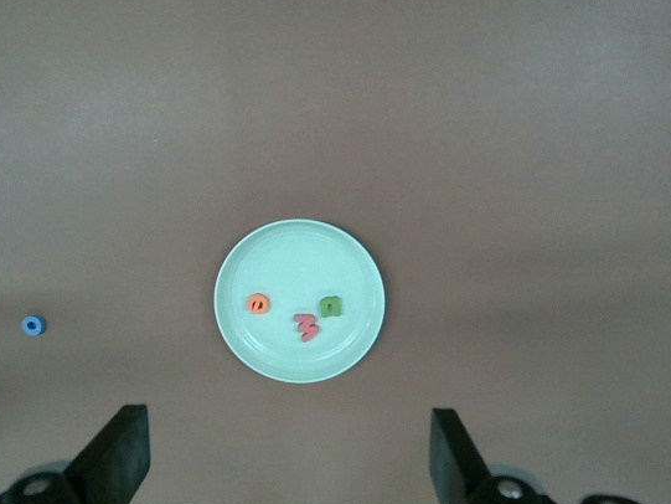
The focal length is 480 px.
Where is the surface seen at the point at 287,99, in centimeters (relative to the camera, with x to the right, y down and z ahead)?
(-5.5, -17.1, 53.7)

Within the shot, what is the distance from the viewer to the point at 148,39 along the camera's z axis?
525mm

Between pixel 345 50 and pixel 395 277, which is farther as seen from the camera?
pixel 395 277

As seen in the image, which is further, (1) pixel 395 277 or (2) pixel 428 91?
(1) pixel 395 277

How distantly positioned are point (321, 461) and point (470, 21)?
21.95 inches

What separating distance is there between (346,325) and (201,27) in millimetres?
379

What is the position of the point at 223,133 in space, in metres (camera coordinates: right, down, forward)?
(-0.128, -0.136, 0.545)

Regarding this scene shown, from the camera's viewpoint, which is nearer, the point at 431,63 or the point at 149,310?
the point at 431,63

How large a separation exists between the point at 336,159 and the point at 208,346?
0.278 metres

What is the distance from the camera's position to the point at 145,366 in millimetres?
601

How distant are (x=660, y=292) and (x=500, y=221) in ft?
0.699

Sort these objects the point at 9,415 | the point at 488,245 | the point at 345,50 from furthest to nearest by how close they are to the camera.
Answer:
the point at 9,415, the point at 488,245, the point at 345,50

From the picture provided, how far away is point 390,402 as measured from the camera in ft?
1.992

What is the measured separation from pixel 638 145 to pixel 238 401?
564 millimetres

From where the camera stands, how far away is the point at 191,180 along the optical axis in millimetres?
555

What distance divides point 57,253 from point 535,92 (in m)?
0.590

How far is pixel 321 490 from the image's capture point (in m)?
0.632

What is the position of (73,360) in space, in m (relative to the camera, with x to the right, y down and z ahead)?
(-0.332, 0.138, 0.600)

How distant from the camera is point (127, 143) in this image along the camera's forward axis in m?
0.547

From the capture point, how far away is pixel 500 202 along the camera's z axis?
21.98 inches

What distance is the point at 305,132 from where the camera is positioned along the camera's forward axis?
54.4 centimetres

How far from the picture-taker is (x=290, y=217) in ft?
1.848

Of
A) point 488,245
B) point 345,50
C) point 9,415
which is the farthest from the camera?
point 9,415
